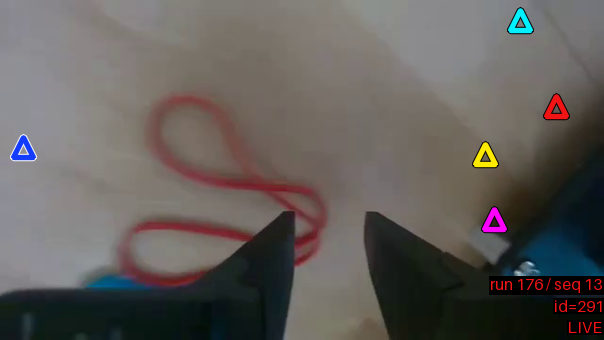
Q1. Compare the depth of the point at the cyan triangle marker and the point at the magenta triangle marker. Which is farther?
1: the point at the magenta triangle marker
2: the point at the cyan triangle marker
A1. 1

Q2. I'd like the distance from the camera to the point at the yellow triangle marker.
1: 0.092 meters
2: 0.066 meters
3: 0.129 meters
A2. 3

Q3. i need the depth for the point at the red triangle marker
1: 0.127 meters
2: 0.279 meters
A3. 1

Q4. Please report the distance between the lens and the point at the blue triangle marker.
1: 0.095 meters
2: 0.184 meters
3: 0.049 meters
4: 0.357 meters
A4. 1

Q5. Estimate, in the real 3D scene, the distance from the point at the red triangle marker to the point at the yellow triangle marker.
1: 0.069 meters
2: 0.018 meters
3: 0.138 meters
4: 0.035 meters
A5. 4

